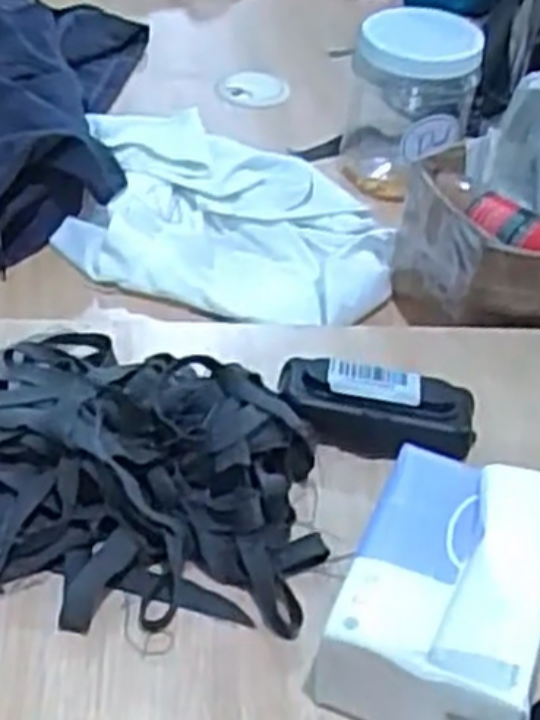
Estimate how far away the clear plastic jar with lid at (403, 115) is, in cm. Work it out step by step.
Edges: (425, 7), (396, 201)
True size ≈ 15.3 cm
Size in pixels = sqrt((425 - 396)^2 + (201 - 7)^2) = 196 px
Focal length ≈ 1060 px
Distance from the camera = focal length * true size / size in pixels = 1060 * 15.3 / 196 = 82.7 cm
